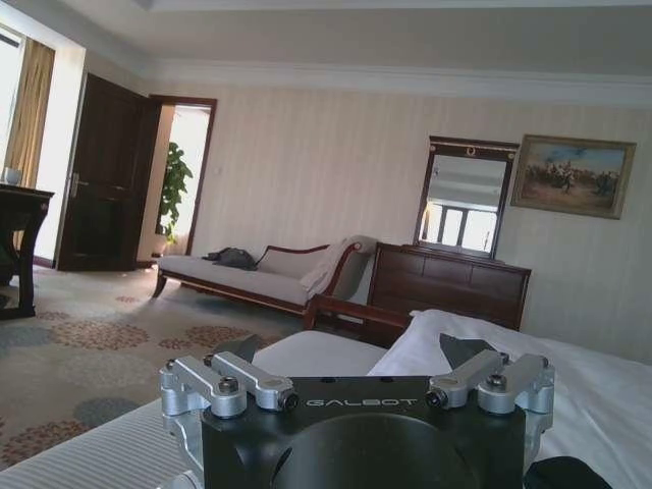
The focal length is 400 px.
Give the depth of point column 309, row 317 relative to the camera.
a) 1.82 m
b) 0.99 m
a) 1.82 m

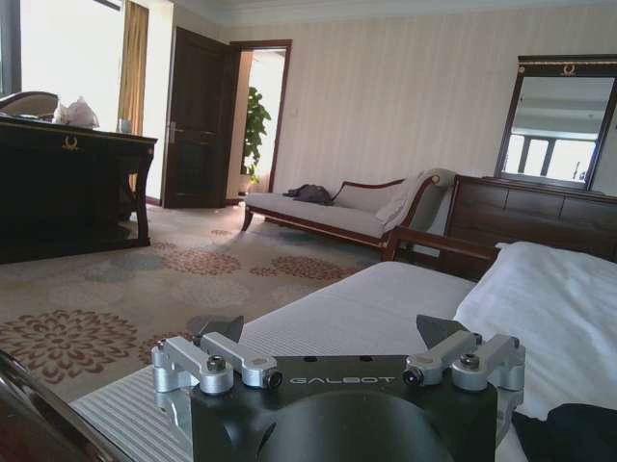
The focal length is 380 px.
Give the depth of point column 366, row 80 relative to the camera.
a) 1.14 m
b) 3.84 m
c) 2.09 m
b) 3.84 m

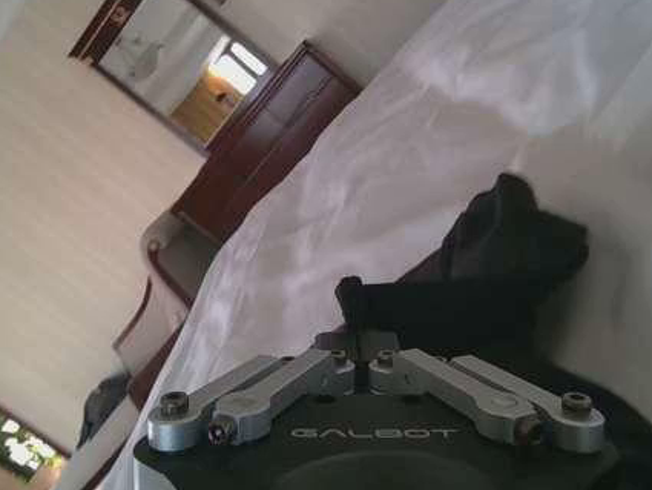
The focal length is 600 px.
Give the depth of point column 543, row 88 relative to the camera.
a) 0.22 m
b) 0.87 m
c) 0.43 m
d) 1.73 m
c) 0.43 m

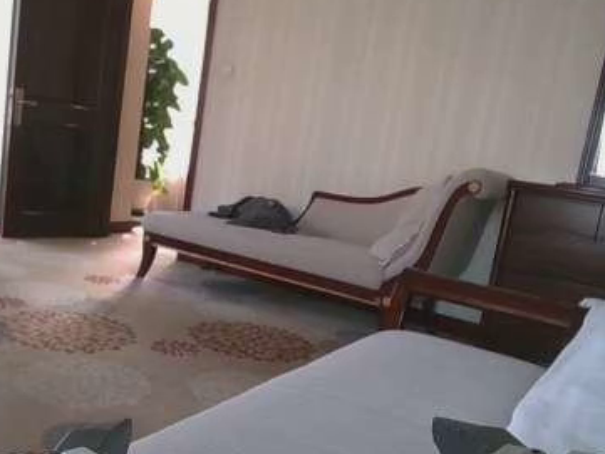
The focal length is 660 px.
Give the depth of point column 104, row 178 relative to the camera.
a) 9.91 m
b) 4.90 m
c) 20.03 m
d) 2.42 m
b) 4.90 m

